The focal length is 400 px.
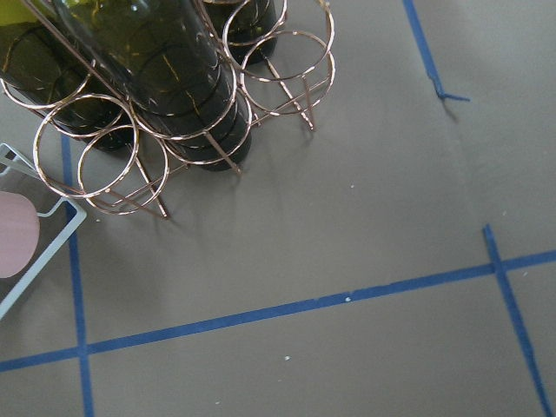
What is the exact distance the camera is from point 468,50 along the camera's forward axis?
409 mm

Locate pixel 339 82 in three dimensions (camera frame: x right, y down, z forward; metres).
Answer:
(0.063, -0.133, 0.420)

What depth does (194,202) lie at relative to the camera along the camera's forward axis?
411 millimetres

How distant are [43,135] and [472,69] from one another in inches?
18.21

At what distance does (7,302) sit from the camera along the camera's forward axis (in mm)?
407

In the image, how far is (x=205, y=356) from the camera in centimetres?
37.6

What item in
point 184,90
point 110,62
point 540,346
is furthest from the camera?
point 540,346

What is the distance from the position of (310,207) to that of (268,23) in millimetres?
192

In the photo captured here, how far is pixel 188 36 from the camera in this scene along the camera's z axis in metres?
0.247

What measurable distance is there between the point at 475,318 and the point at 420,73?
242 mm

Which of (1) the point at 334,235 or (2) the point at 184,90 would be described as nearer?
(2) the point at 184,90

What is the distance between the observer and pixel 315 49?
1.413 ft

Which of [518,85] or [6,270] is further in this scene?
[518,85]

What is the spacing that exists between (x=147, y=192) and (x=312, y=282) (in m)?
0.193

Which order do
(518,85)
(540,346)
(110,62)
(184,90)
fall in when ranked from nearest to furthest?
1. (110,62)
2. (184,90)
3. (540,346)
4. (518,85)

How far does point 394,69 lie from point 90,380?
1.411 feet

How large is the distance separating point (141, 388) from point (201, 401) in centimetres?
6.0

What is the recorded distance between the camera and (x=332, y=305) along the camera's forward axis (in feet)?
1.217

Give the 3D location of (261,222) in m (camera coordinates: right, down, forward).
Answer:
(-0.016, 0.012, 0.397)

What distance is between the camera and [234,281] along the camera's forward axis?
1.272 ft

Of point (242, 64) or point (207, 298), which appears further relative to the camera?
point (242, 64)

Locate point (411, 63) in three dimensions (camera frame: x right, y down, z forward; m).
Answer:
(0.136, -0.151, 0.414)

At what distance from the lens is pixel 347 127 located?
0.407m
